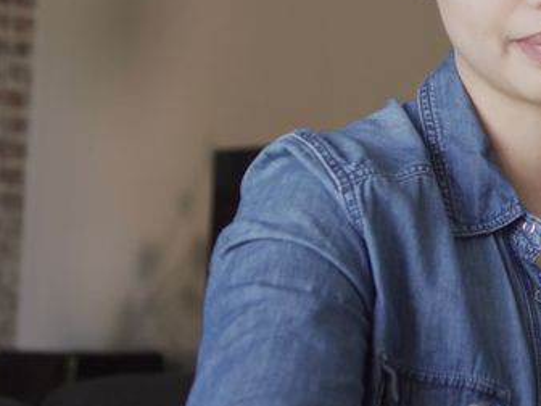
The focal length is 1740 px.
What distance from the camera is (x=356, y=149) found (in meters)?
1.15

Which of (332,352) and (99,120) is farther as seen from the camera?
(99,120)

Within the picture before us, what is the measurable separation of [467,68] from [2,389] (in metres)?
5.22

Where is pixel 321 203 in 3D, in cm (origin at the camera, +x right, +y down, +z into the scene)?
(3, 0, 109)

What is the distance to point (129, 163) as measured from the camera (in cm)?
621

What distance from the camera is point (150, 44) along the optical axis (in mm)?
6172

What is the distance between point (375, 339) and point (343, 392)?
0.12 metres

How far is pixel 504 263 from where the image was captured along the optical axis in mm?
1171

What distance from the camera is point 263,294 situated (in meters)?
1.01

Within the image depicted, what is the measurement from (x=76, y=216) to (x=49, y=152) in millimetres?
350

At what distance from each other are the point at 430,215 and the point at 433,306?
6cm

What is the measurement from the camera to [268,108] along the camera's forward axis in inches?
225

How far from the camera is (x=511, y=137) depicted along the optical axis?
1210 mm

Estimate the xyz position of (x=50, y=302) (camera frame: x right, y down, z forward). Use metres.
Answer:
(-0.82, 0.37, 6.68)

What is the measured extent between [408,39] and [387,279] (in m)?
4.44

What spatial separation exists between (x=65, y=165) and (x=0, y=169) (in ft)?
1.05

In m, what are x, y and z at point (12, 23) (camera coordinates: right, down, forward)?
(-0.98, -0.68, 6.83)

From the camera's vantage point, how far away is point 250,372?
37.3 inches

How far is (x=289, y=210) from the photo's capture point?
1.08 metres
